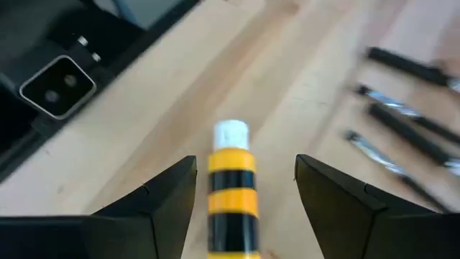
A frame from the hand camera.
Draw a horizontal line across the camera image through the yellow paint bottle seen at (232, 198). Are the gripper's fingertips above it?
Yes.
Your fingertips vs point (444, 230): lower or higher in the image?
Higher.
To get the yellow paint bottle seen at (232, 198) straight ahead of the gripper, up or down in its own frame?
Down.
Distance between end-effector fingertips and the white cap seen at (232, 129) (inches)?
2.4 in.
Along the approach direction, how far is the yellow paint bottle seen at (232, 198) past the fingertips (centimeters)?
2.6 cm.
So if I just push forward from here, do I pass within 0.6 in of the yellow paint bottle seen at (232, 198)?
No.
